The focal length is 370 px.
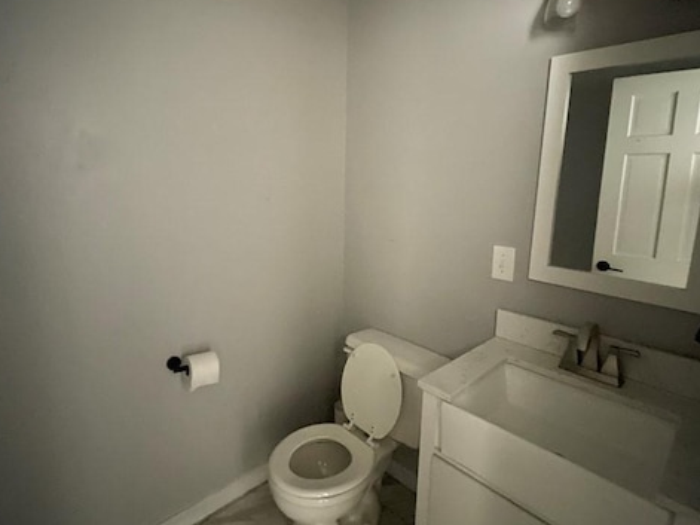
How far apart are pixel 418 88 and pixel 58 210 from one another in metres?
1.36

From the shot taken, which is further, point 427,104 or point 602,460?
point 427,104

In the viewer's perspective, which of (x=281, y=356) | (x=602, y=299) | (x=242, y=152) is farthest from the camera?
(x=281, y=356)

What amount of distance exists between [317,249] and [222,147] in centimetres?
65

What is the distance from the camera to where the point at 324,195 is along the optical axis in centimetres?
181

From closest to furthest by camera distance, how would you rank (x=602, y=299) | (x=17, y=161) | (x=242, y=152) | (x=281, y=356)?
(x=17, y=161)
(x=602, y=299)
(x=242, y=152)
(x=281, y=356)

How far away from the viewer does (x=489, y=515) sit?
3.45 ft

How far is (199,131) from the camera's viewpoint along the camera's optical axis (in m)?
1.36

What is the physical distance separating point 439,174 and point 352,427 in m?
1.14

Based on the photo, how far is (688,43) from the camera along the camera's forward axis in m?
0.97

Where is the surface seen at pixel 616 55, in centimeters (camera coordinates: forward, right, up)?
(108, 79, 61)

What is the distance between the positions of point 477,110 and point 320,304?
45.0 inches

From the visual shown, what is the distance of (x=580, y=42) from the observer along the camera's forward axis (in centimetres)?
114

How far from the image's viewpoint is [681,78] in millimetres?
1019

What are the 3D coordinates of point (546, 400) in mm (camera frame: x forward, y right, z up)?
(1215, 616, -430)

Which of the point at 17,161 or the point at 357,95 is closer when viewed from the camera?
the point at 17,161

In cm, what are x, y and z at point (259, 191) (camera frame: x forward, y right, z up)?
(157, -39, 31)

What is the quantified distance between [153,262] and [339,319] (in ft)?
3.28

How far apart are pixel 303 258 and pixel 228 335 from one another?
0.48 metres

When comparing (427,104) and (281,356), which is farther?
(281,356)

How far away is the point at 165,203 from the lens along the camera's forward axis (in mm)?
1326

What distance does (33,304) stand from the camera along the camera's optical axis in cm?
112

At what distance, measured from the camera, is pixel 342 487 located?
1.34 metres
